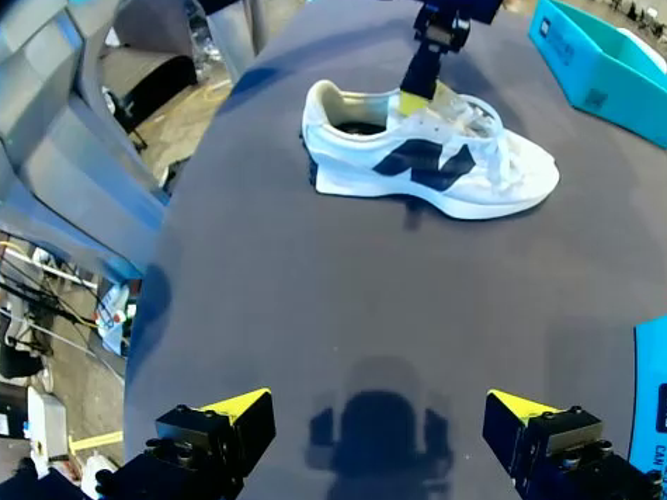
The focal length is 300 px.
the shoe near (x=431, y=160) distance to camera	26 cm.
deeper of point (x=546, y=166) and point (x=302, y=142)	Point (x=302, y=142).
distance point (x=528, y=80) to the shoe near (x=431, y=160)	39 cm.
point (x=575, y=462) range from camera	4 cm.
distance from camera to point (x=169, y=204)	40 cm.
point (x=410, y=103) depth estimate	24 cm.
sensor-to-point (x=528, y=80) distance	41 cm.
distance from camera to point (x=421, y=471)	21 cm.
